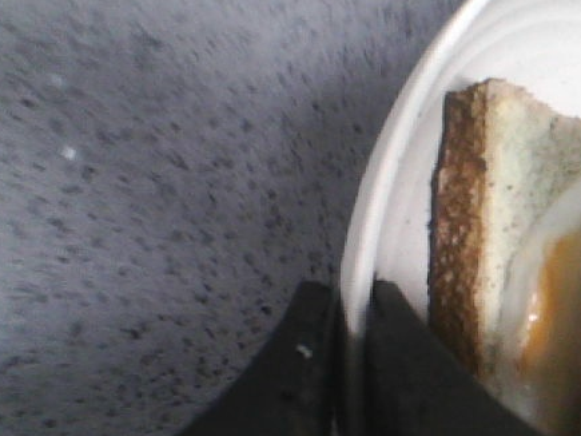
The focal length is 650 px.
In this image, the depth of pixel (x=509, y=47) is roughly 159 mm.
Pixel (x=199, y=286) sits 172 mm from the camera.
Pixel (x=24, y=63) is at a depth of 162 mm.
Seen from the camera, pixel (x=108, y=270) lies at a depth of 166 mm.
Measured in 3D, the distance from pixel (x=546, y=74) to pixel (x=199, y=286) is 108 mm.
